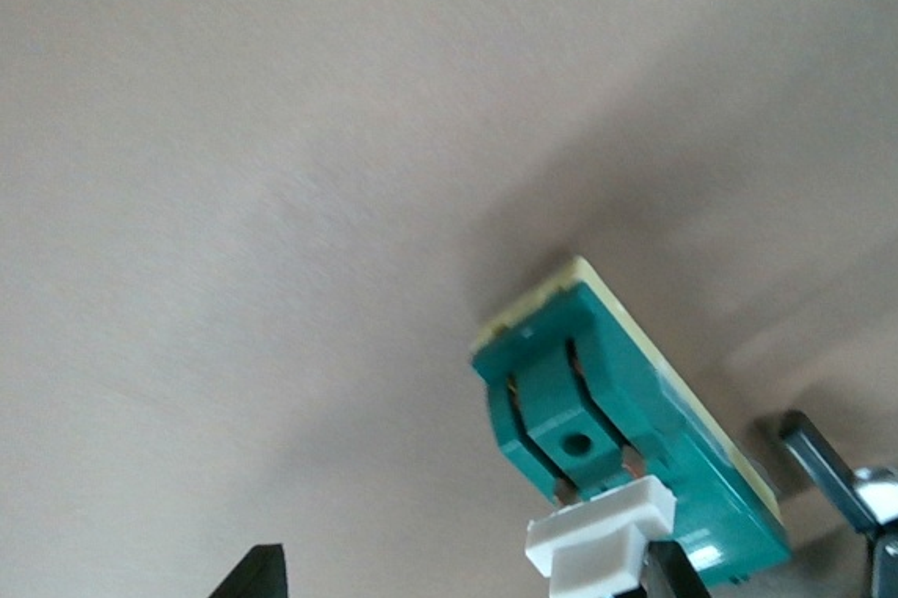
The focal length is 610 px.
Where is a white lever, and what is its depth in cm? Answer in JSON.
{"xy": [605, 545], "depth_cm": 16.1}
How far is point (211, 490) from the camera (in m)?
0.261
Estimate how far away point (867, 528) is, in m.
0.191
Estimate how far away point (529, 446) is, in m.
0.172
